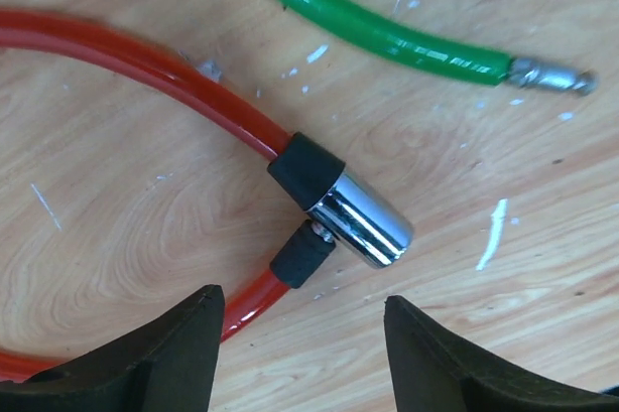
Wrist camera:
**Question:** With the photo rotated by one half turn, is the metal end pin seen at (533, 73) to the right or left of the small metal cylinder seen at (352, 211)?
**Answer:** left

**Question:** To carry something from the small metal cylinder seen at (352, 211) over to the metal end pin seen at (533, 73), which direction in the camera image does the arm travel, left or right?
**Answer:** right

